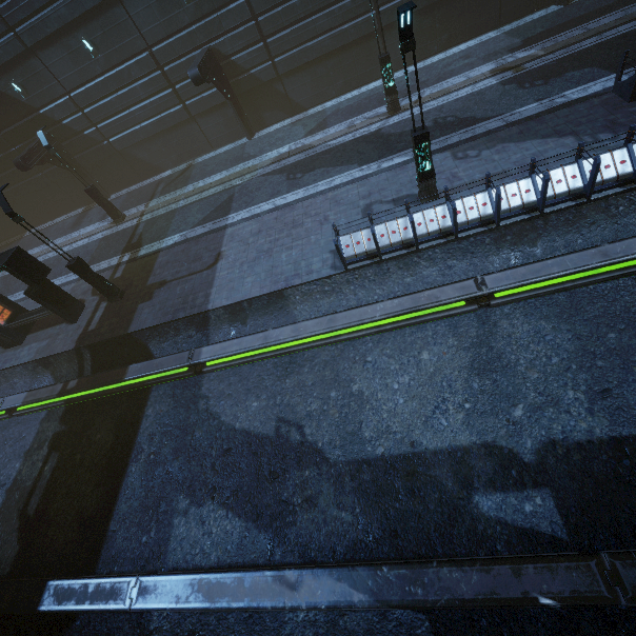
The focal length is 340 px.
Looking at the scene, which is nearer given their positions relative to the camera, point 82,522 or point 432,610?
point 432,610

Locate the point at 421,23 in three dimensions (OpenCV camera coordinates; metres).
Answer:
(5.52, -15.67, 17.67)

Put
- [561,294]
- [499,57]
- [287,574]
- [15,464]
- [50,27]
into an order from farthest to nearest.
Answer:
1. [50,27]
2. [499,57]
3. [15,464]
4. [561,294]
5. [287,574]

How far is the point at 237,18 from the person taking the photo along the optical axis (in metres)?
17.2

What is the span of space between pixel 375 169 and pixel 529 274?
801 centimetres

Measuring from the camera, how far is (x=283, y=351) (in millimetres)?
11587

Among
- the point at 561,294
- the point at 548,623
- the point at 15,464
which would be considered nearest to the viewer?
the point at 548,623

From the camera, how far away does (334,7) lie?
17.0 metres

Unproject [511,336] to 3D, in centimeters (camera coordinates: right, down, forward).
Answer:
(531, 49, 922)

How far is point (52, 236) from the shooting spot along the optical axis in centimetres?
2451

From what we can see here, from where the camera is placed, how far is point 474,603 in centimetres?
601

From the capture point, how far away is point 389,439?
885 centimetres

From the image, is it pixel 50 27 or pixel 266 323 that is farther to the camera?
pixel 50 27

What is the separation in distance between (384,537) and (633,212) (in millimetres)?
11005

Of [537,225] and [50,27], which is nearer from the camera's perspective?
[537,225]

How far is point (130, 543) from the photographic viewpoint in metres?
9.84

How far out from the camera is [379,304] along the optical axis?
10561mm

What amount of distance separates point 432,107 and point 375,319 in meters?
11.7

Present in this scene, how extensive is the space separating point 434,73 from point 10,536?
26838 millimetres

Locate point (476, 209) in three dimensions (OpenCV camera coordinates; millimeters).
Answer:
(4856, -3350, 10244)

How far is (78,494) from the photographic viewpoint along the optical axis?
11550 mm

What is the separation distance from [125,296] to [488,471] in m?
15.9

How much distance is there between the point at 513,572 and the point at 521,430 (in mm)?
2941
